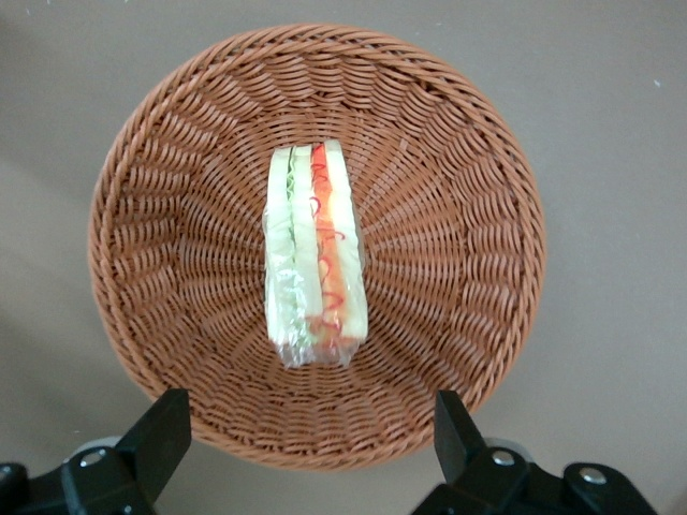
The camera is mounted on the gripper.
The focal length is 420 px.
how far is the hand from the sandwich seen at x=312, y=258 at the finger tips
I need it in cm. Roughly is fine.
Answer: About 8 centimetres straight-line.
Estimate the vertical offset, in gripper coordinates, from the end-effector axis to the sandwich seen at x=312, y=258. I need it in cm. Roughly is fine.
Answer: Move the gripper 5 centimetres up.
